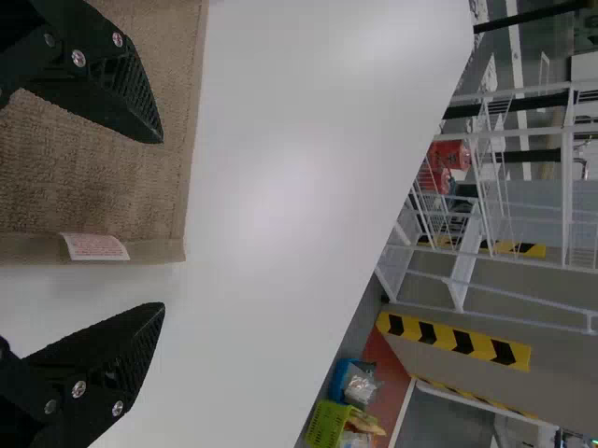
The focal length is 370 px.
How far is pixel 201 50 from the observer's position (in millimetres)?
243

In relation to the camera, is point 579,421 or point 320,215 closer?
point 320,215

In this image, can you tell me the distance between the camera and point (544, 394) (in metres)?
1.850

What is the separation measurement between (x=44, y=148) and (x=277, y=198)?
0.559 ft

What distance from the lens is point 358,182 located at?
0.410 m

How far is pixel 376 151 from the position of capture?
0.436 m

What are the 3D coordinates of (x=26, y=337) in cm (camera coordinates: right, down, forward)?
(-13.7, 5.7, 18.0)

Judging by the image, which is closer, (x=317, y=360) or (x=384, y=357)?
(x=317, y=360)

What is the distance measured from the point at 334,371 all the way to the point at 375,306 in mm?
483

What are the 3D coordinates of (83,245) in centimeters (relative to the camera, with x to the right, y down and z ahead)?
(-11.5, 1.2, 19.2)

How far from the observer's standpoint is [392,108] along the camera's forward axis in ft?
1.521

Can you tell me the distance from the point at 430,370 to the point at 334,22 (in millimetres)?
2424

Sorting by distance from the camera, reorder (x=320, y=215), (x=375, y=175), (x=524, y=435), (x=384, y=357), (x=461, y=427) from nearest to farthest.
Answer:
(x=320, y=215)
(x=375, y=175)
(x=384, y=357)
(x=461, y=427)
(x=524, y=435)

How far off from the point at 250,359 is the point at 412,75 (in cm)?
42.1

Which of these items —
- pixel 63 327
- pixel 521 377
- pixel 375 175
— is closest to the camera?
pixel 63 327

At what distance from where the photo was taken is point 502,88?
4420 millimetres

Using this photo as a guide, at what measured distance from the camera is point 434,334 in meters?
1.995

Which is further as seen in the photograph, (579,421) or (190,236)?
(579,421)

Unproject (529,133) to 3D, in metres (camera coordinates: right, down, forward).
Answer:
(0.706, -0.276, 1.140)

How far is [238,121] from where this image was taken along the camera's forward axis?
27.6 centimetres

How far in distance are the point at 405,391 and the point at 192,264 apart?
280.3 cm

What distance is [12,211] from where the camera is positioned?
17.3 centimetres

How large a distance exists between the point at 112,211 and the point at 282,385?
21.5 cm
